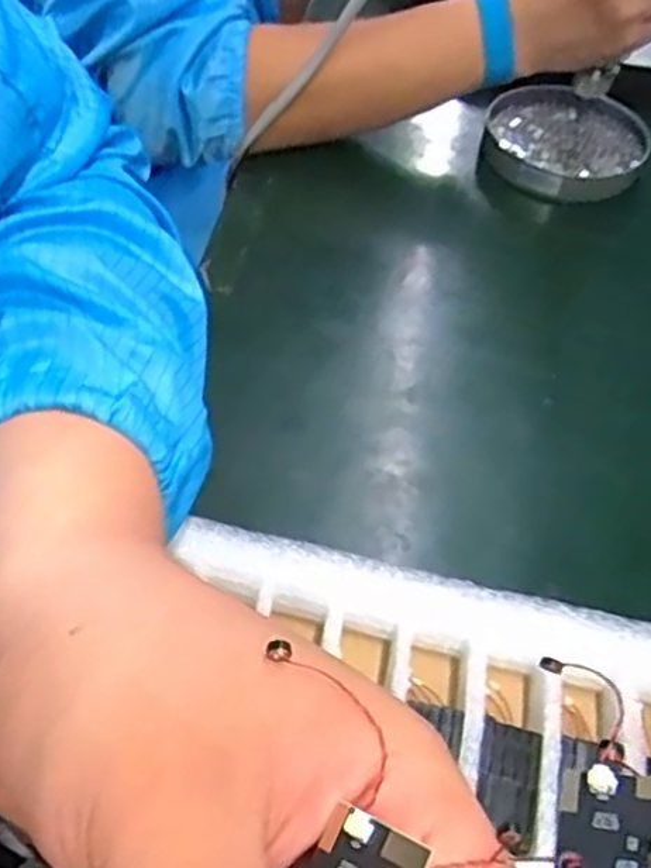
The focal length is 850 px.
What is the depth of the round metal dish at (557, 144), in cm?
62.9
